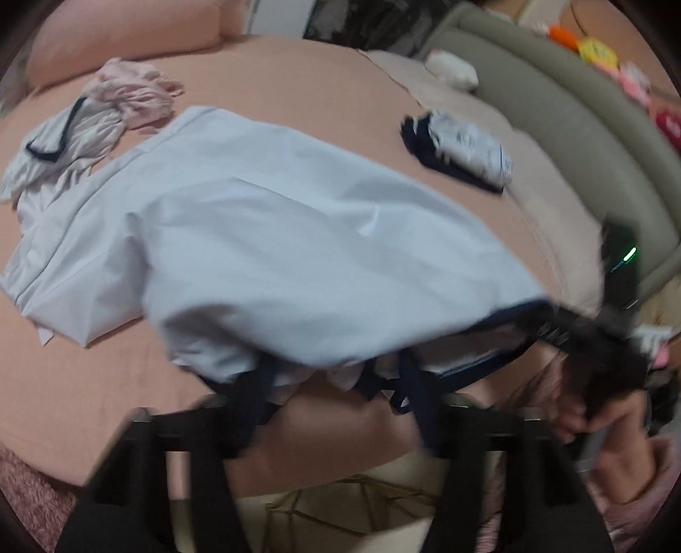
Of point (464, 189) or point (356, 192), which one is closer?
point (356, 192)

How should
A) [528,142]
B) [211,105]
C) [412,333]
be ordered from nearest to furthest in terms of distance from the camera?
[412,333] → [211,105] → [528,142]

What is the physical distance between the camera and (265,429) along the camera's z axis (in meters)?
0.141

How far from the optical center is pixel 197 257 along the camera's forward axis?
4.53 inches

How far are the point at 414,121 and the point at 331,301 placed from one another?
0.439 meters

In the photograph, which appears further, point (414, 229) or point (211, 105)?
point (211, 105)

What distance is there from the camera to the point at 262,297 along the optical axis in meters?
0.104

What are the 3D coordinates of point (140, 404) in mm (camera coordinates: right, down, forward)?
(-124, 78, 118)

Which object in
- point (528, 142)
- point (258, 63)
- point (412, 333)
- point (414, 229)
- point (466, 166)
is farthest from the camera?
point (528, 142)

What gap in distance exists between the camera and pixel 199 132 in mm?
220

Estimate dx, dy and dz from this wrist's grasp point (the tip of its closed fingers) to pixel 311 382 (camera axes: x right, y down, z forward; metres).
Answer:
(-0.016, 0.032, 0.036)

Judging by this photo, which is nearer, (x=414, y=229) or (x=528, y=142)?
(x=414, y=229)

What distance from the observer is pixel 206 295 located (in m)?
0.101

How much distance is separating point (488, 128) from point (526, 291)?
68.9 centimetres

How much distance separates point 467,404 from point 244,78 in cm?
60.7

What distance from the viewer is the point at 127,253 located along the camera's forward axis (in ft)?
0.425

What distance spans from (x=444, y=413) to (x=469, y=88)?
46.11 inches

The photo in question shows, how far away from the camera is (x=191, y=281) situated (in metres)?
0.106

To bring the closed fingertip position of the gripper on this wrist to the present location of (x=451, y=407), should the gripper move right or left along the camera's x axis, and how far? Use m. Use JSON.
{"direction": "right", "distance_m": 0.038}

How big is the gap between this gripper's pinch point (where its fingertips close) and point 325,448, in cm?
7.5

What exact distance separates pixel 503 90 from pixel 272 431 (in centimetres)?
118.6

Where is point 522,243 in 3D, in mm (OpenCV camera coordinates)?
(320, -67, 364)

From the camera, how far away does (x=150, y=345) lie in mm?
140

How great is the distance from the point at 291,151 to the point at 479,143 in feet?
1.224

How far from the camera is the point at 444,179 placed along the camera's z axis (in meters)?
0.375

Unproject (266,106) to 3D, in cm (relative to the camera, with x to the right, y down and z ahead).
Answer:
(-11.0, -28.1, 34.2)

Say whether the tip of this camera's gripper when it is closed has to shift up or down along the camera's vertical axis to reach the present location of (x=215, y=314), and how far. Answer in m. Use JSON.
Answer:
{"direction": "up", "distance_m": 0.021}
